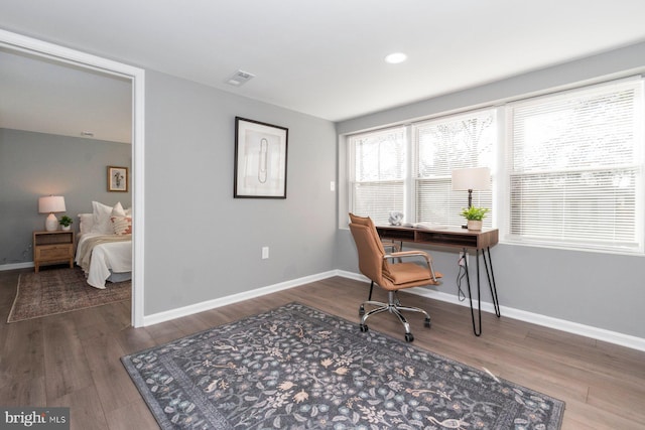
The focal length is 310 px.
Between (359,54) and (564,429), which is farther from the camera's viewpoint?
(359,54)

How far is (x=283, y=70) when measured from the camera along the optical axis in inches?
108

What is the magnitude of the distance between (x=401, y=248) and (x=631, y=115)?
224 cm

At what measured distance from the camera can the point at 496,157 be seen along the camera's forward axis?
3.03 meters

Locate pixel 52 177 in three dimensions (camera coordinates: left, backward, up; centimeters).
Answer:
(465, -527, 64)

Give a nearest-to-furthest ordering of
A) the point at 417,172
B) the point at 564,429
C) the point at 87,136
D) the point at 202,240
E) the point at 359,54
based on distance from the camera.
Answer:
the point at 564,429
the point at 359,54
the point at 202,240
the point at 417,172
the point at 87,136

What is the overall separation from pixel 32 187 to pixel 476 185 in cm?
666

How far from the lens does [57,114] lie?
4.10 meters

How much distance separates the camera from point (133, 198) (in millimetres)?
2652

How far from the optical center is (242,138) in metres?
3.34

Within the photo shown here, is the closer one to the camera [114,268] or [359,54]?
[359,54]

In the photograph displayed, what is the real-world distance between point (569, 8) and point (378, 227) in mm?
2153

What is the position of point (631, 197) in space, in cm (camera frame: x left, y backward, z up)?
(-241, -239, 13)

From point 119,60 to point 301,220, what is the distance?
2.48 m

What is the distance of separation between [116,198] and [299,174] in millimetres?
4218

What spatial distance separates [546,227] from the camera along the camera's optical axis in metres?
2.79

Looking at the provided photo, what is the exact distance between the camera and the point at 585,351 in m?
2.25

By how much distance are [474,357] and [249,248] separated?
242cm

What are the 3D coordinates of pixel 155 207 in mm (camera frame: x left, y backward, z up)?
(1509, -2764, 64)

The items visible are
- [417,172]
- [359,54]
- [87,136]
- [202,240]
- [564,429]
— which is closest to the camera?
[564,429]

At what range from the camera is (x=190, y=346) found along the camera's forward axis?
2.31 m

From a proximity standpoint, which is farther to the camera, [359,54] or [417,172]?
[417,172]

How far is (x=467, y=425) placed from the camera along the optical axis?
4.95 feet
